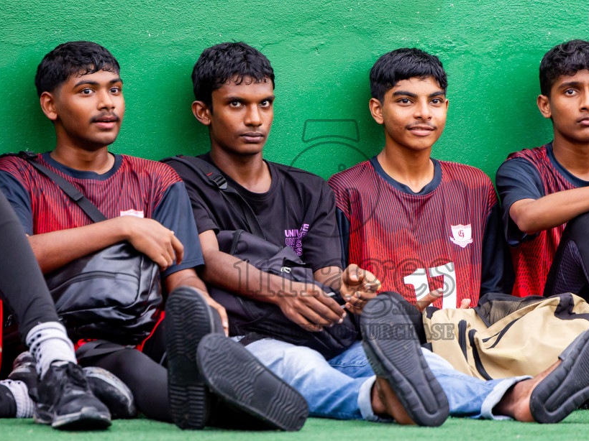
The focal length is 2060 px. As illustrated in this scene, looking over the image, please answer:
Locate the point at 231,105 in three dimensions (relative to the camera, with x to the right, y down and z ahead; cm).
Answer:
(-22, -40, 715)

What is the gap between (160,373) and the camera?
5.74 meters

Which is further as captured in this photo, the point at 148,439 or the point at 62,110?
the point at 62,110

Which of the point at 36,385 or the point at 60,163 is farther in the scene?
the point at 60,163

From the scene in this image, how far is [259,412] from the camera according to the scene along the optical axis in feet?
16.3

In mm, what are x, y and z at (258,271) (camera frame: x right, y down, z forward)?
(-114, 163, 6551)

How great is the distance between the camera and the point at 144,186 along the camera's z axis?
6.98 meters

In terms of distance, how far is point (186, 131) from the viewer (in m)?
7.74

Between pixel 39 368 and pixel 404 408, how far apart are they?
0.94 metres

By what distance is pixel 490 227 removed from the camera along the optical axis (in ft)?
25.1

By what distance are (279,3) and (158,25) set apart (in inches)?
19.3

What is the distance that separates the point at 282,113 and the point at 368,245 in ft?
2.66

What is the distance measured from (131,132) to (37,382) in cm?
259

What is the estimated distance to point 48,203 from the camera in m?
6.71

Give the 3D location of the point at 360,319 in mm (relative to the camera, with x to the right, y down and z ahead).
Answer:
(165, 247, 5133)

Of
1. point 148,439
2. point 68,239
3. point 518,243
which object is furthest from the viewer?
point 518,243

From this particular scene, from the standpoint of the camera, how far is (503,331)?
21.0ft

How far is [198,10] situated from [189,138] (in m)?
0.49

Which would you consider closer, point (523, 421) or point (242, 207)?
point (523, 421)

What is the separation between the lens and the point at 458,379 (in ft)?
19.4

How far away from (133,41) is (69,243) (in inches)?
63.2

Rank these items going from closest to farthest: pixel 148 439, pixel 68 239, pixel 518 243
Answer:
pixel 148 439, pixel 68 239, pixel 518 243

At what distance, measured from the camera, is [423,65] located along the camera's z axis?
7.56 metres
